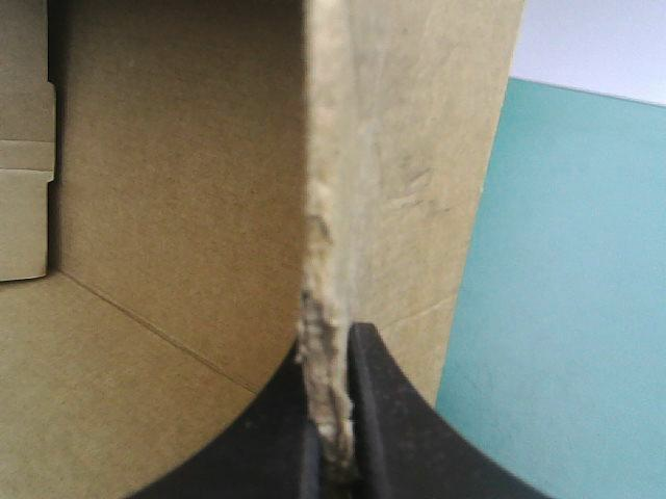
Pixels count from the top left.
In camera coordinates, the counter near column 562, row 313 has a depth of 45 centimeters.
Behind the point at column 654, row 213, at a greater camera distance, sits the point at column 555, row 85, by 10 centimeters.
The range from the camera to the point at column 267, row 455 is 7 centimeters.
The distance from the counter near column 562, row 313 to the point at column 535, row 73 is 29 centimeters.
